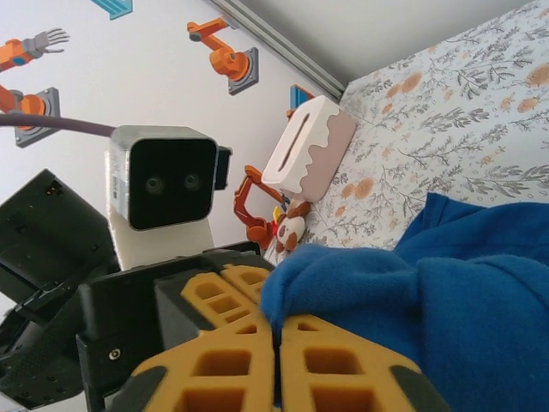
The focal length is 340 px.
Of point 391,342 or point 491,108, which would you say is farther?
point 491,108

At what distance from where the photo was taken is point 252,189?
2.600 feet

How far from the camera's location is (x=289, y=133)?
27.44 inches

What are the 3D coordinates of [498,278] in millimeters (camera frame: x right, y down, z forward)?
(69, 23, 104)

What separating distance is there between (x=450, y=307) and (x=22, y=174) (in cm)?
72.2

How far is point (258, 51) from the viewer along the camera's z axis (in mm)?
775

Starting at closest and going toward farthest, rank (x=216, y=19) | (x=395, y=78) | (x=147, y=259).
(x=147, y=259), (x=395, y=78), (x=216, y=19)

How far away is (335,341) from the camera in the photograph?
0.240 ft

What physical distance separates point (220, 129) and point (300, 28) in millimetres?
299

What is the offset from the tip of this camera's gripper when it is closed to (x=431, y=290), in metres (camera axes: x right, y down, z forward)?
(0.045, -0.009, 0.005)

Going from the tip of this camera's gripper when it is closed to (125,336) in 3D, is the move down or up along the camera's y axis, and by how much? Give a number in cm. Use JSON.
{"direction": "down", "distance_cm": 2.1}

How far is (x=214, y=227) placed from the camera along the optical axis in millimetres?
761

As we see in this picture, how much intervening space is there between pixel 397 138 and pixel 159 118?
469mm

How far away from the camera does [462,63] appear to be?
48.3cm

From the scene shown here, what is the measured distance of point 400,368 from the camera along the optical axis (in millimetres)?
63

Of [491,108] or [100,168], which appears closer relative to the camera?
[491,108]

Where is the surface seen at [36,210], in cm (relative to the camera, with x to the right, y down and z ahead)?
(-13.0, 0.3, 18.2)

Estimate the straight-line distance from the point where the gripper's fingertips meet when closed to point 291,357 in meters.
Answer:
0.027

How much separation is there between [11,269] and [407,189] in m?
0.428

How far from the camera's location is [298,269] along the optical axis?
9.0cm

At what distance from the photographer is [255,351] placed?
0.070 metres

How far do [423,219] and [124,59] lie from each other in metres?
0.621

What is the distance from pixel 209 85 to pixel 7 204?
0.617 meters

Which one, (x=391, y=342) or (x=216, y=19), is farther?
(x=216, y=19)

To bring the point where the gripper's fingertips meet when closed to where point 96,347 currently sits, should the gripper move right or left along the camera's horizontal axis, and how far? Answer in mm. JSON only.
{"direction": "left", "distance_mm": 73}

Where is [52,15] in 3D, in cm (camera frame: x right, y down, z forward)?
(-40.5, -34.5, 61.0)

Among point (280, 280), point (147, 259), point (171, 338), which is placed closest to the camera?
point (280, 280)
